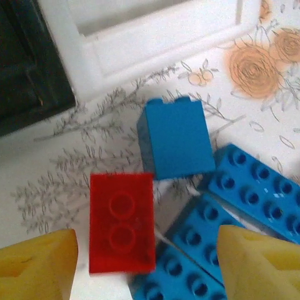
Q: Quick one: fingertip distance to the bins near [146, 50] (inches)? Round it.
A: ~4 inches
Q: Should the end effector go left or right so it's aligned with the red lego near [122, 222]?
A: left
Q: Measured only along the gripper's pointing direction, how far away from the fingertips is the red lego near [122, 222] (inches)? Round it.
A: ~1 inch
